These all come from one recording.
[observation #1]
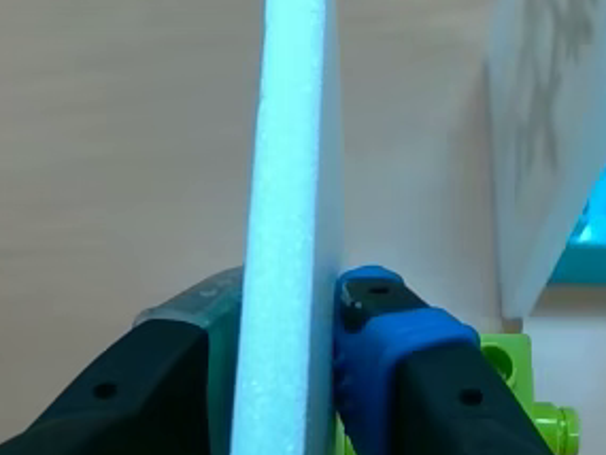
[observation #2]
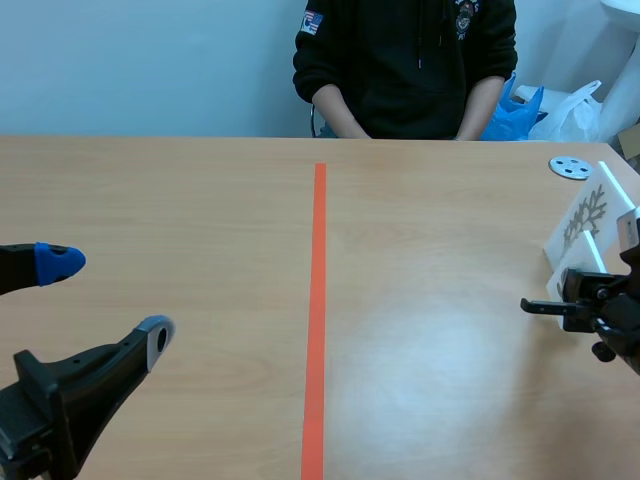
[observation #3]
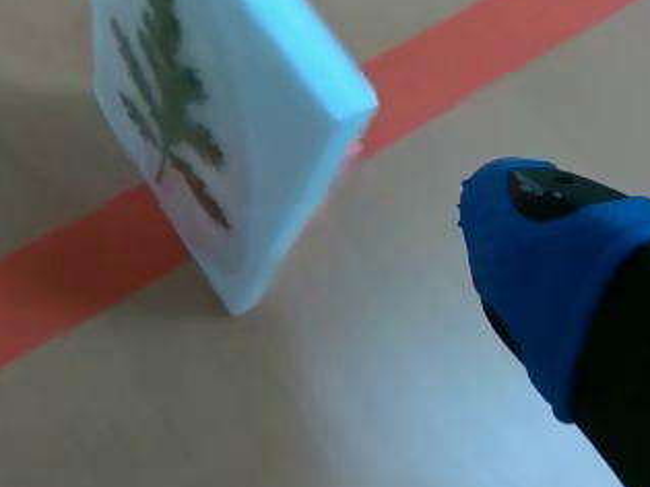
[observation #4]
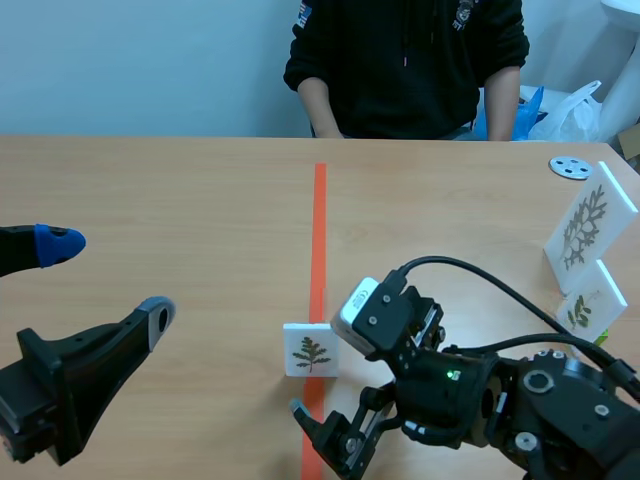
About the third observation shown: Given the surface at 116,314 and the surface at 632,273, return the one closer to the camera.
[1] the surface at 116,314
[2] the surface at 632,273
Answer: [2]
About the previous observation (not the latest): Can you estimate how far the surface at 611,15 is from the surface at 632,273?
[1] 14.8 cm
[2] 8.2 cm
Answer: [1]
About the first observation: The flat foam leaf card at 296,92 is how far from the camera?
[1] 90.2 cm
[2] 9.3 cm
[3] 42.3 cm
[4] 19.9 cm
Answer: [2]
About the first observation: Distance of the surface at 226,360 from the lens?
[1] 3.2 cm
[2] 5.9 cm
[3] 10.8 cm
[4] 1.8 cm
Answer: [3]
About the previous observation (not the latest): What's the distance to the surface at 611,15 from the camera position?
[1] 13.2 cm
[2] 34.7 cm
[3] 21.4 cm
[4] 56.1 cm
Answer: [3]
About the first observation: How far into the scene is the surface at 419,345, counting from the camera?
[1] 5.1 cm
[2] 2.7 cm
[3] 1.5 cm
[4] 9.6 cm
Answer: [4]
